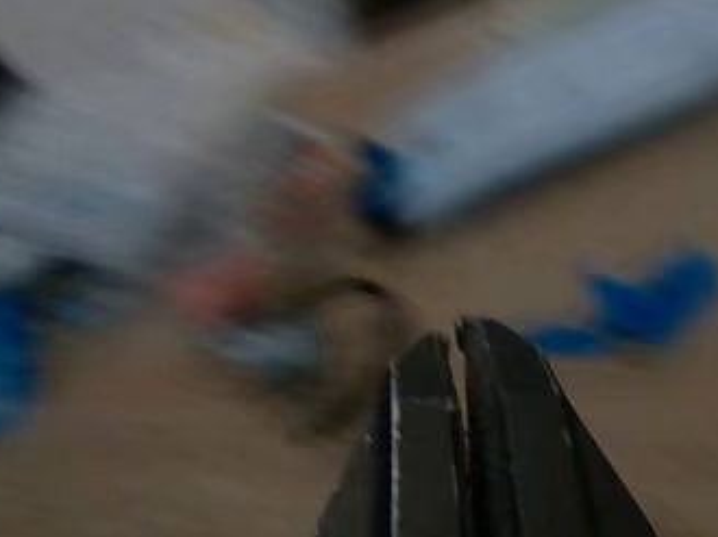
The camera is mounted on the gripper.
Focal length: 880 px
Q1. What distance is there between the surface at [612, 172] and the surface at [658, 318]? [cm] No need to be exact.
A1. about 9 cm

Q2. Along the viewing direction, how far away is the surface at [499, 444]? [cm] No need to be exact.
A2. about 8 cm

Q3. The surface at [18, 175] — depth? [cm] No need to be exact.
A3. about 48 cm

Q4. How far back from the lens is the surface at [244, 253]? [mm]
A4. about 417 mm

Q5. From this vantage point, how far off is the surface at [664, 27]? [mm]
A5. about 328 mm

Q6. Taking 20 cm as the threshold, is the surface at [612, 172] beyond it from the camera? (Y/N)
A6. Y

